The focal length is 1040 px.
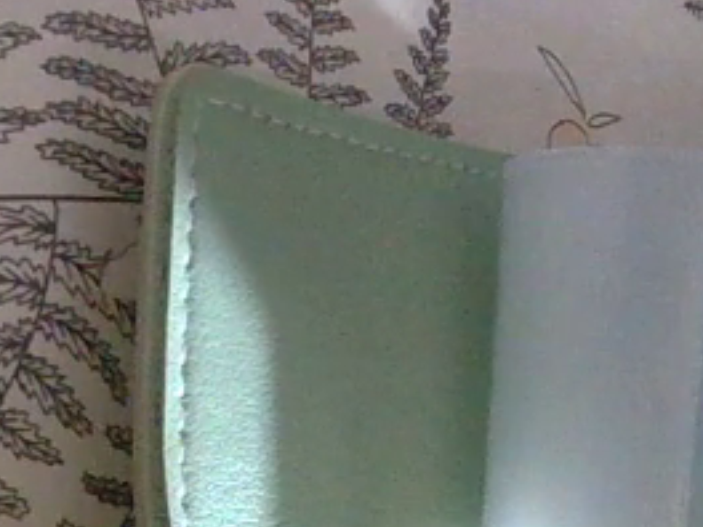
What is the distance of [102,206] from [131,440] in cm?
2.3

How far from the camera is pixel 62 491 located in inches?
3.70

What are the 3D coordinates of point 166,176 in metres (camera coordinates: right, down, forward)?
(-0.018, -0.009, 0.101)

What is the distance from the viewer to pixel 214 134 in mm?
105

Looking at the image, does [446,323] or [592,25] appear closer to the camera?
[446,323]

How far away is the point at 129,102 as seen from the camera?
10.1cm

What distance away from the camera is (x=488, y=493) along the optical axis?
125mm

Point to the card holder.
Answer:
(331, 371)

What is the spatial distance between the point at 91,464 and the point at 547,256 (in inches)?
2.22

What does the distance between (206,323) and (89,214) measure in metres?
0.02

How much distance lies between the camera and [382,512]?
0.379ft

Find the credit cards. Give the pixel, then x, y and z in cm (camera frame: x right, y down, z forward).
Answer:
(621, 427), at (2.9, 1.8, 11.8)

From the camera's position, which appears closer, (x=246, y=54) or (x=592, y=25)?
(x=246, y=54)

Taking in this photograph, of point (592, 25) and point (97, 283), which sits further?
point (592, 25)

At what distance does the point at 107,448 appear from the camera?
0.10 metres

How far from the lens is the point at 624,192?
0.392 feet

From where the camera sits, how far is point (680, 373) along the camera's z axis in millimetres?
120

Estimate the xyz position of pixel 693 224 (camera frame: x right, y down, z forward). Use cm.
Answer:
(3.6, -0.4, 12.1)
